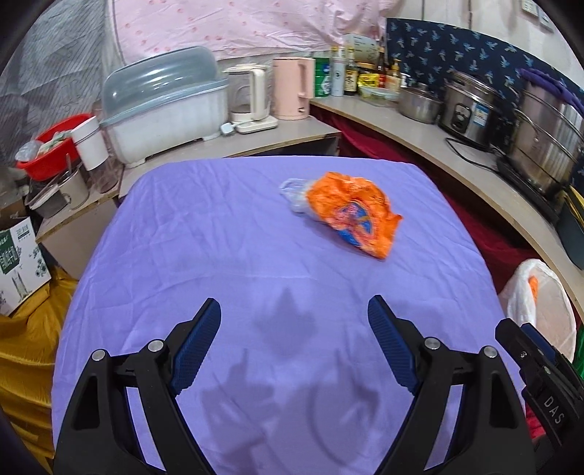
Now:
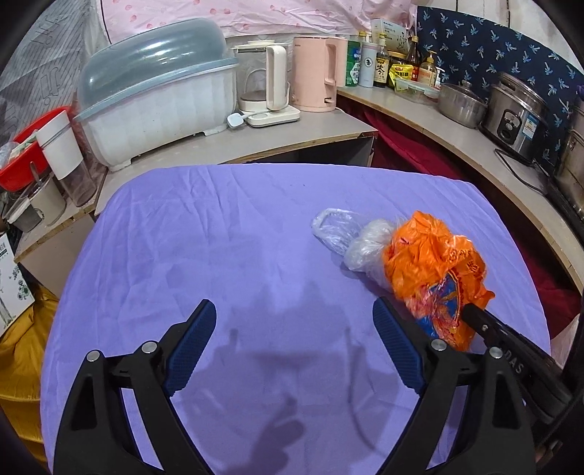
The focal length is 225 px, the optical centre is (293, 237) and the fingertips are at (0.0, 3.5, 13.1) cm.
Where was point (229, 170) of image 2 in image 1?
[225, 163]
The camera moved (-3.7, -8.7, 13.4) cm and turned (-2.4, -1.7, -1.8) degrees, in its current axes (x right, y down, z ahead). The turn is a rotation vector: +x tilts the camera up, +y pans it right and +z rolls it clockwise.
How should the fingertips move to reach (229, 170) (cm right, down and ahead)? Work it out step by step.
Same point in image 1: (225, 163)
Lens distortion: too large to triangulate
Estimated depth ~ 31.3 cm
Right of the camera ~ -9.4 cm
Down from the camera ~ -9.9 cm
Offset = (right, down, depth) - fingertips = (-9.4, -9.9, 31.3) - (0.0, 3.5, 13.1) = (-9.4, -13.4, 18.2) cm
Would closing now pinch that exact spot? no
